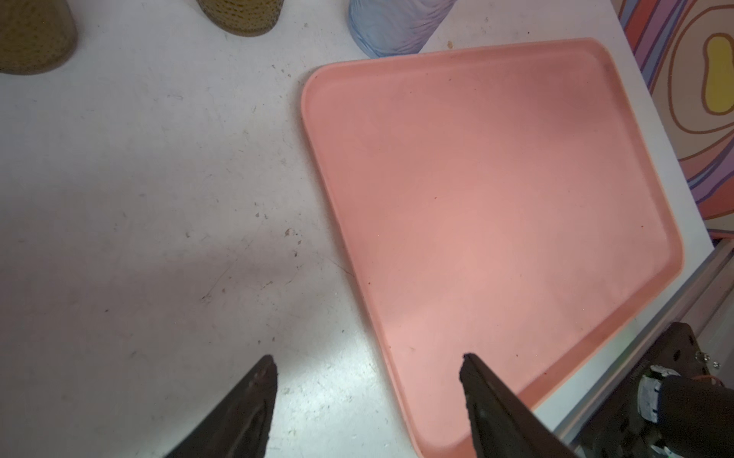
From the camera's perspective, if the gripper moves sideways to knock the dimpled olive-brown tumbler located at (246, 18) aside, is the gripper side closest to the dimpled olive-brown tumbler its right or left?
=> left
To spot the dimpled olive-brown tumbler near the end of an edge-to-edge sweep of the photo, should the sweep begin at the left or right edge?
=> right
